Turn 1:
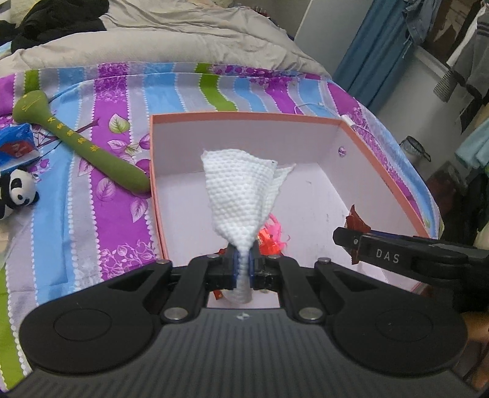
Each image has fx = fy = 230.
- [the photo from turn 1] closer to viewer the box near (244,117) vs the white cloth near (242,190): The white cloth.
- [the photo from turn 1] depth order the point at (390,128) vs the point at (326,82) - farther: The point at (390,128).
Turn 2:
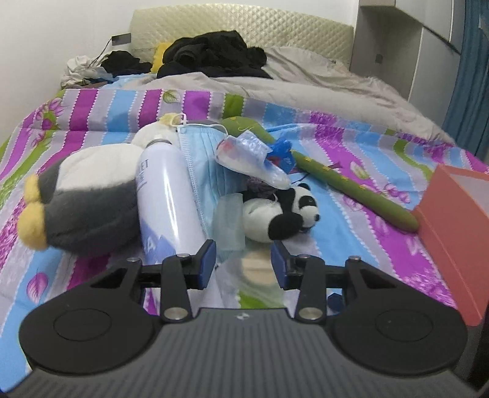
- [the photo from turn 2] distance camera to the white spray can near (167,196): 8.2 inches.
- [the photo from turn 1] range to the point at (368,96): 74.1 inches.
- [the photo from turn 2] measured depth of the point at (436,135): 25.5 inches.
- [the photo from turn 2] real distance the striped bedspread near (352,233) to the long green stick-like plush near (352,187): 3.8 inches.
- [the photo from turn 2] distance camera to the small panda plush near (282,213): 10.1 inches.
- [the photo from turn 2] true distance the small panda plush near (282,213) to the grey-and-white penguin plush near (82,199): 8.6 inches.
